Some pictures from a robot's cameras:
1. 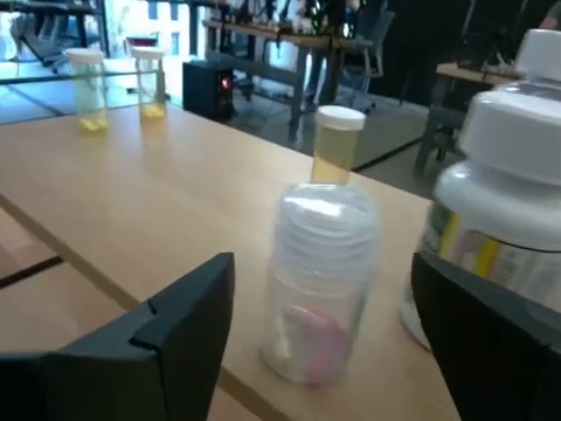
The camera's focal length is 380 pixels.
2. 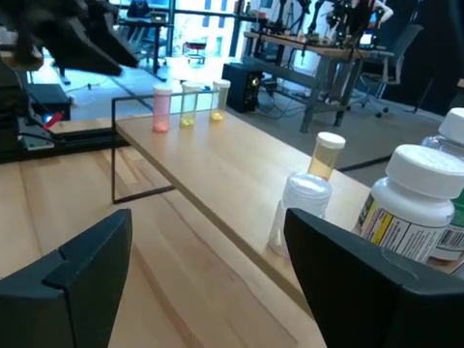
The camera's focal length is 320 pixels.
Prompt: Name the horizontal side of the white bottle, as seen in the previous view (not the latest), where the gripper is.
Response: Left

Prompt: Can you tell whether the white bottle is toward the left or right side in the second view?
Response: Right

